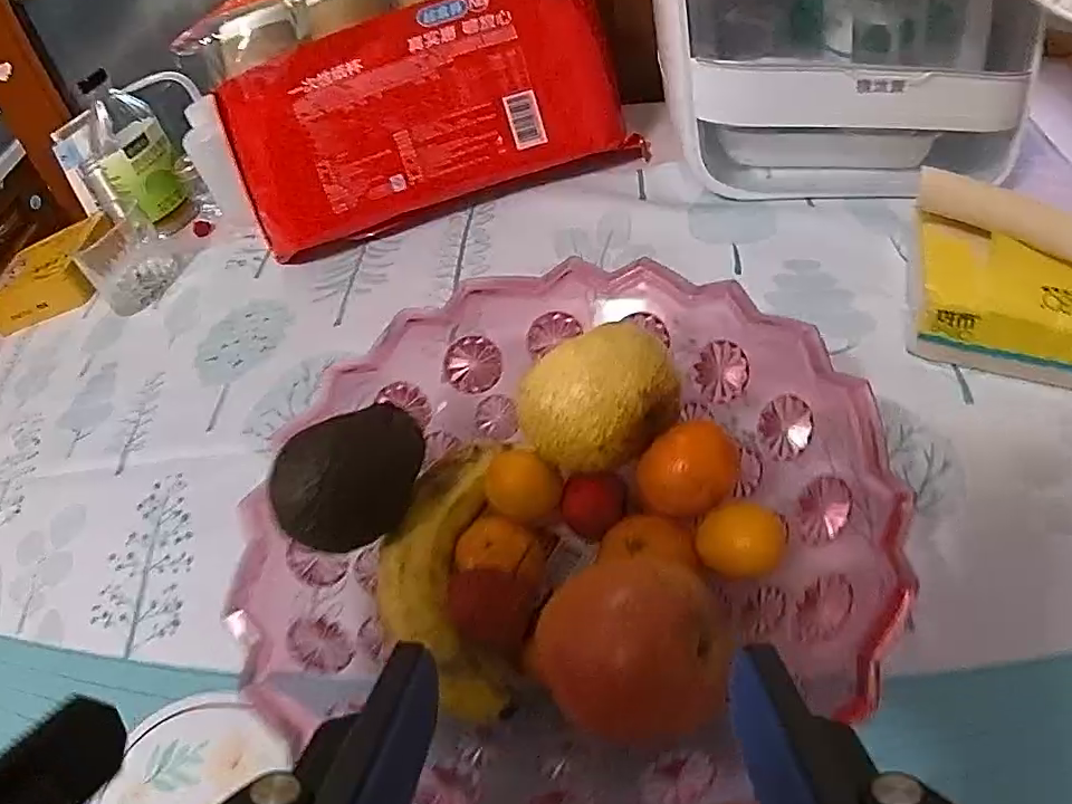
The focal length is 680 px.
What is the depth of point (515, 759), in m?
0.245
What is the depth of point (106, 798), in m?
0.280
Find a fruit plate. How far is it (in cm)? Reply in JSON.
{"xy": [515, 802], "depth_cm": 22.0}
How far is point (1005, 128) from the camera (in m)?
0.351
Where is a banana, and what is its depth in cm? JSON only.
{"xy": [453, 494], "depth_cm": 30.0}
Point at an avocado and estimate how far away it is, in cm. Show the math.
Location: (342, 479)
Opposite edges: (329, 417), (370, 541)
Apparent size = √((370 − 329)² + (541 − 417)²) = 131 px
Physical size ≈ 5.4 cm
Distance from the camera = focal length × physical size / apparent size = 680 × 5.4 / 131 = 28.0 cm
